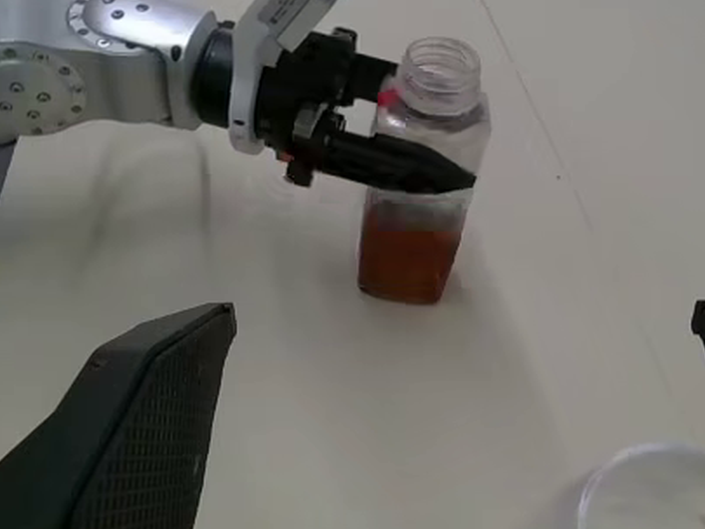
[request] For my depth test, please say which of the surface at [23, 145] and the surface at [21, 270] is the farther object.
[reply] The more distant is the surface at [23, 145].
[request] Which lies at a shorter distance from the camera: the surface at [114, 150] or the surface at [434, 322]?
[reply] It's the surface at [434, 322].
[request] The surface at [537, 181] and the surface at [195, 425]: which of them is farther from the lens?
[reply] That would be the surface at [537, 181].
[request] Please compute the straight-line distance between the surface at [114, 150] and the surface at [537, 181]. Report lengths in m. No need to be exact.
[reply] About 0.30 m, straight-line.
